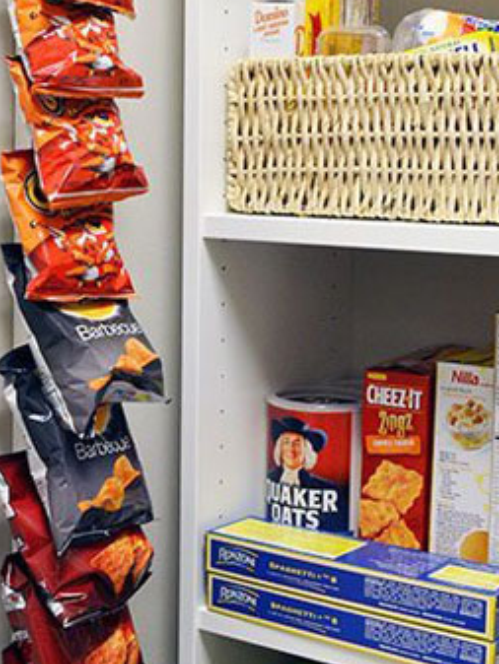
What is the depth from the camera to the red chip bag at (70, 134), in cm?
102.9
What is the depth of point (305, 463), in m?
1.211
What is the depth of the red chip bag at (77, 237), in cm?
102.6
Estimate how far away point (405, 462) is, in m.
1.152
